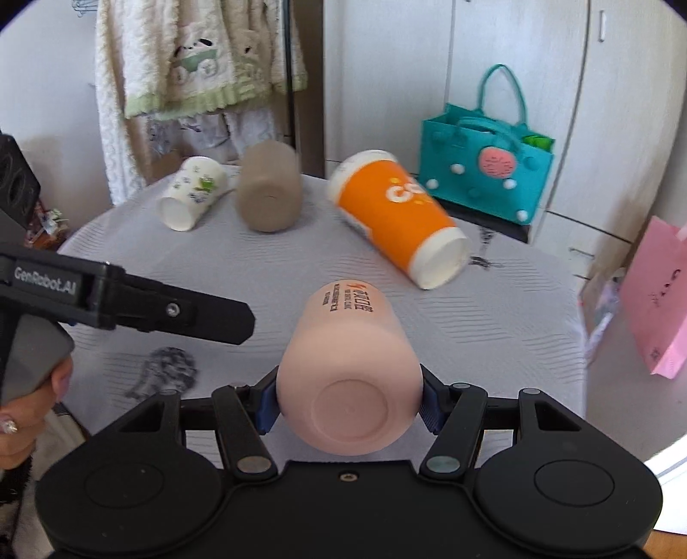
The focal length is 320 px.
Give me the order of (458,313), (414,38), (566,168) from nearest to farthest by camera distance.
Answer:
1. (458,313)
2. (414,38)
3. (566,168)

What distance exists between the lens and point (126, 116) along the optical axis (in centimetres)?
52.0

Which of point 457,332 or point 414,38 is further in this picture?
point 414,38

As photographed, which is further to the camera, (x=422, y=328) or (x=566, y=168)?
(x=566, y=168)

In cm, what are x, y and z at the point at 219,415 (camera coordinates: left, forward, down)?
(3.4, 7.6, 3.1)

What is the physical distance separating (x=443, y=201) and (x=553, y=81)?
46.3 cm

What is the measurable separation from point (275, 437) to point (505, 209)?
2.277 ft

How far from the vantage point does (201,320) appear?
4.91 inches

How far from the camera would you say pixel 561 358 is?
22.8 centimetres

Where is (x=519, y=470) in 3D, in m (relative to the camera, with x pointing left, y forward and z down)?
(-0.034, 0.049, 0.033)

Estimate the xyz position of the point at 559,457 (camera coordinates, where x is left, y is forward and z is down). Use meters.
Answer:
(-0.045, 0.050, 0.033)

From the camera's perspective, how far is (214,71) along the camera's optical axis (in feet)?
1.800

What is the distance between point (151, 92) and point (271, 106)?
47.1 cm

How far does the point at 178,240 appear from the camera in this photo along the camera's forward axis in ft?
1.078

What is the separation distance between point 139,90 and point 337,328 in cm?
72.3

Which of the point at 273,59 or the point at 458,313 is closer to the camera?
the point at 458,313

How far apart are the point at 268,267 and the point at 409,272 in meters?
0.131

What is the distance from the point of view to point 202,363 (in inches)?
8.65

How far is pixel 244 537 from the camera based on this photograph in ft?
0.124

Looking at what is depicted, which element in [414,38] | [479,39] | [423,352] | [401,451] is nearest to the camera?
[401,451]

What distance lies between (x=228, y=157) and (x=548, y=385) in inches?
56.59

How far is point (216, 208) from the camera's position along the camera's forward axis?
0.371m

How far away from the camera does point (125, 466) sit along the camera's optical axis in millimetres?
47
